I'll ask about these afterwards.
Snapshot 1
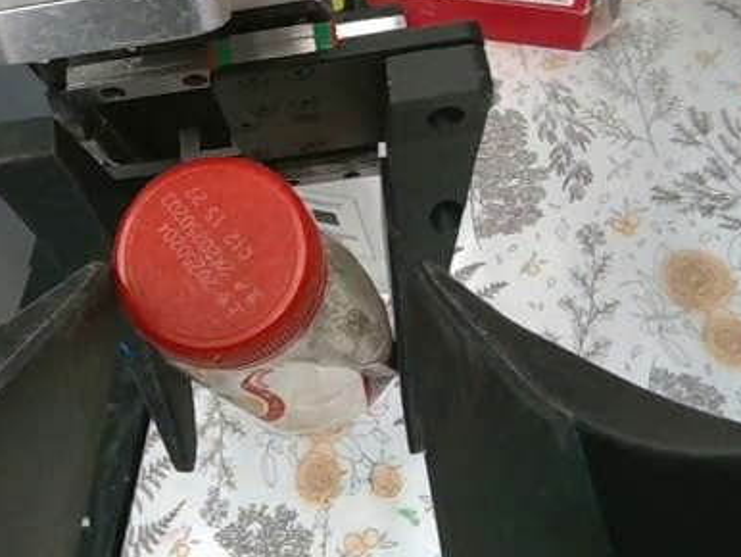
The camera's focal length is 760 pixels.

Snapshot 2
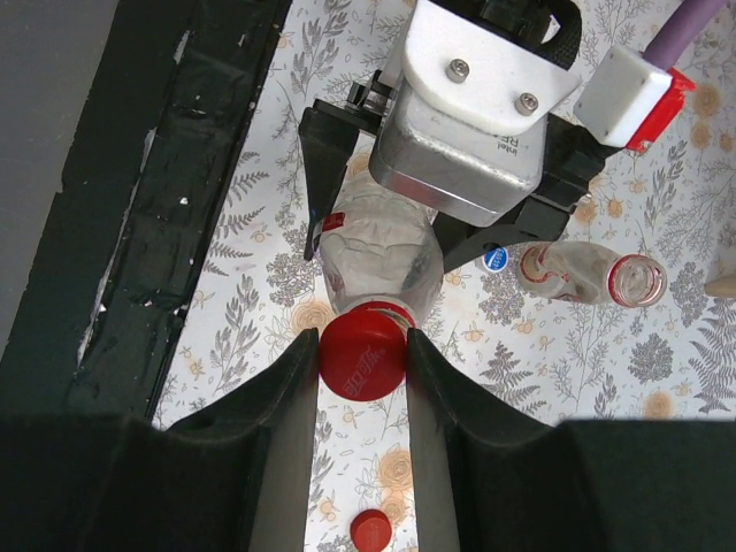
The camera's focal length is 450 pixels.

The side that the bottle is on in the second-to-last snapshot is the left.
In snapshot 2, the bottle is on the right.
